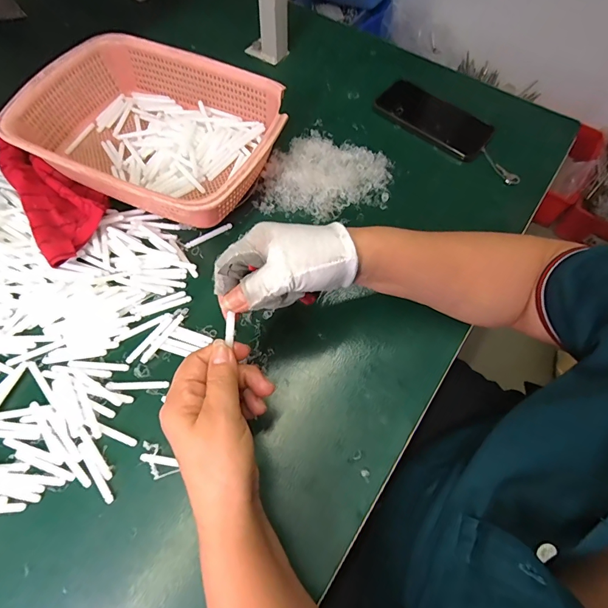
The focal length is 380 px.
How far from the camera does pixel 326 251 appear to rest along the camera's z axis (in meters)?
0.294

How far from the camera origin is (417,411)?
0.365 metres

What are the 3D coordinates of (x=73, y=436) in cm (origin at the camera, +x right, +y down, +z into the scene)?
(-20.8, 11.9, 34.6)

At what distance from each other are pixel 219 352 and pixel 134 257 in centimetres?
20.4

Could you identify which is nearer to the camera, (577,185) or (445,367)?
(445,367)

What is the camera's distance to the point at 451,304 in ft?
1.213

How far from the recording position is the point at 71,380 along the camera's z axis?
14.50 inches

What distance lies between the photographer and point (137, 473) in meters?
0.340

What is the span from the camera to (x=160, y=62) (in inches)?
19.14

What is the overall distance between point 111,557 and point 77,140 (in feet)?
1.575

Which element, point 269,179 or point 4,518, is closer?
point 4,518

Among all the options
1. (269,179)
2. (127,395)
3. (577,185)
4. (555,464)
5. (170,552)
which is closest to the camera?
(555,464)

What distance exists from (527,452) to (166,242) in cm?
38.9

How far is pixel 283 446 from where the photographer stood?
35.5 cm

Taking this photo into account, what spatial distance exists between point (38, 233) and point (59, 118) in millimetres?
173

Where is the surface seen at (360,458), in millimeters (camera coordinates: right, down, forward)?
(51, 140, 350)

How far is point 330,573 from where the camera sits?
30.8cm

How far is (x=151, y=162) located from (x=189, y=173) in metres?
0.054

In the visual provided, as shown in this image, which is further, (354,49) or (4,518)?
(354,49)

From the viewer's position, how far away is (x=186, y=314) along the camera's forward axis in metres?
0.401

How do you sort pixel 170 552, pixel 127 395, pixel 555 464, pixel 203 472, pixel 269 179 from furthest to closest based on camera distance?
pixel 269 179
pixel 127 395
pixel 170 552
pixel 203 472
pixel 555 464

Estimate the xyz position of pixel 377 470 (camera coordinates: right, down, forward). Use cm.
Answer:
(6.6, 14.9, 34.6)

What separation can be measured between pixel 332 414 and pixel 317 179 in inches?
10.75
